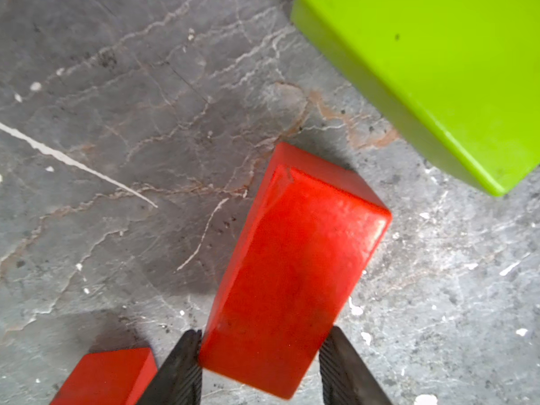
How far left/right must the TCP travel to sit in line with the red block near (297, 271) (mm)? Answer in JSON. Count right as positive.
=> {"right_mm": 9}
I'd like to know the vertical offset, gripper frame, from my fingers' line to the red block near (297, 271). [mm] Answer in JSON. Count down as positive.
=> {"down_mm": -35}
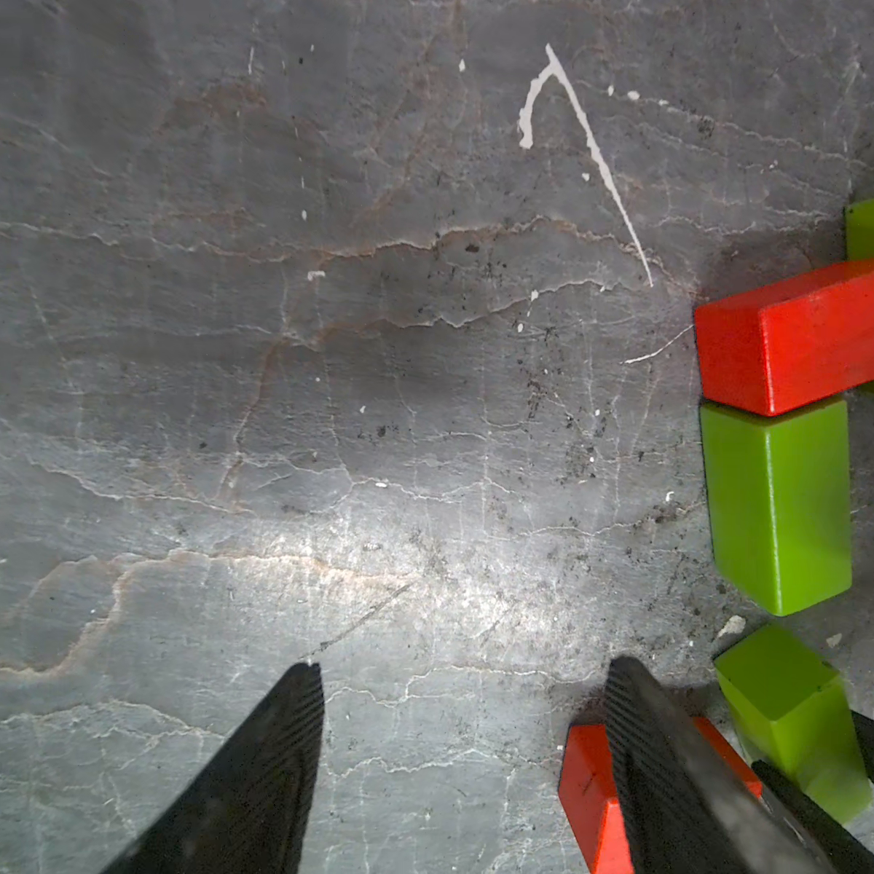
How far left/right must the TCP travel to sit in line with the red block near (817, 333) (mm)? Answer in JSON. Use signs: + is right.
=> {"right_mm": 98}
I'd like to know the vertical offset, gripper frame, from my fingers' line to the red block near (817, 333). [mm] Answer in JSON. Use signs: + is down.
=> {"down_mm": -47}
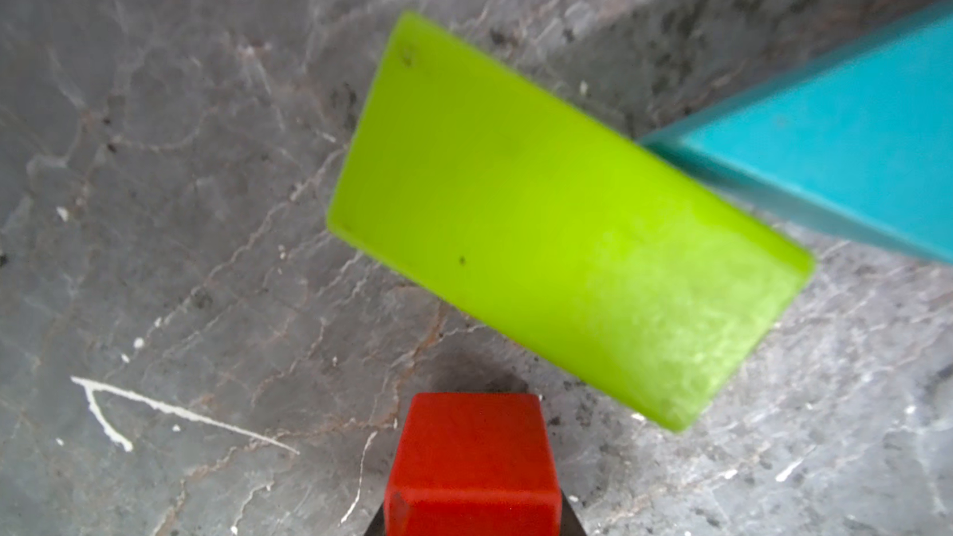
How far left/right must the TCP travel to sit in line with the teal triangle near (876, 147) (mm)? Answer in JSON. Use signs: + is right.
=> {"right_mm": 46}
I'd like to know the vertical offset, gripper frame, from my fingers' line to the teal triangle near (876, 147). [mm] Answer in JSON. Positive means down.
=> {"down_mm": -83}
